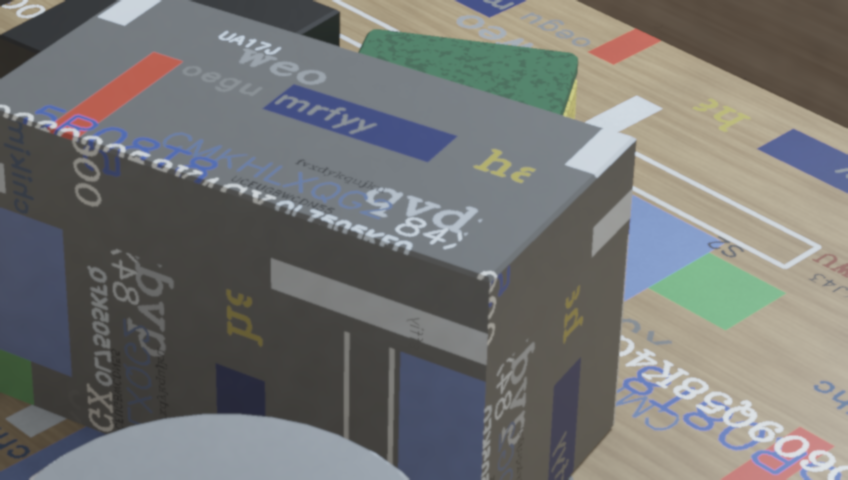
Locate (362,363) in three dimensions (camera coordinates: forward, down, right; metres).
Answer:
(0.534, 0.025, -0.013)

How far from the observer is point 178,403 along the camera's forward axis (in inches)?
22.42

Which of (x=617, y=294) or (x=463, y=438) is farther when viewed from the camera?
(x=617, y=294)

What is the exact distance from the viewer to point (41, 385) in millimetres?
591

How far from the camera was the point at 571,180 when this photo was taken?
1.761 feet

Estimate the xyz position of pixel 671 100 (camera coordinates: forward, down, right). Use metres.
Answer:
(0.720, -0.039, 0.069)

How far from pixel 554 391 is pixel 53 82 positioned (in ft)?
0.419

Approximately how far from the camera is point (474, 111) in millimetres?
559

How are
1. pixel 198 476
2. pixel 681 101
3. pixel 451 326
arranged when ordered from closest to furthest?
pixel 198 476 → pixel 451 326 → pixel 681 101

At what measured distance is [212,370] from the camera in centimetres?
55.9

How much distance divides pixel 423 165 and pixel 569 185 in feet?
0.101

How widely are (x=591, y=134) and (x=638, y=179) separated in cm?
13.4

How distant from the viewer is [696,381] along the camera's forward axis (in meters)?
0.610

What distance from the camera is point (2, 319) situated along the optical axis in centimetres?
58.7

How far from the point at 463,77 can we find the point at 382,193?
151 mm

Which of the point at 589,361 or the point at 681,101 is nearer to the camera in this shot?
the point at 589,361

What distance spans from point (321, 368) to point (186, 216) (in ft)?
0.139

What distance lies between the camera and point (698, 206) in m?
0.675

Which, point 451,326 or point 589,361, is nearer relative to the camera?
point 451,326

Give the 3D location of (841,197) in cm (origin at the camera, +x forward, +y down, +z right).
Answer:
(68.0, -1.1, 10.9)

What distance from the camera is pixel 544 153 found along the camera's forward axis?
54.6 cm

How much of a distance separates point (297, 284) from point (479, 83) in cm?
15.6

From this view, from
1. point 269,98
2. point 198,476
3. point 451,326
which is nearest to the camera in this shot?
point 198,476
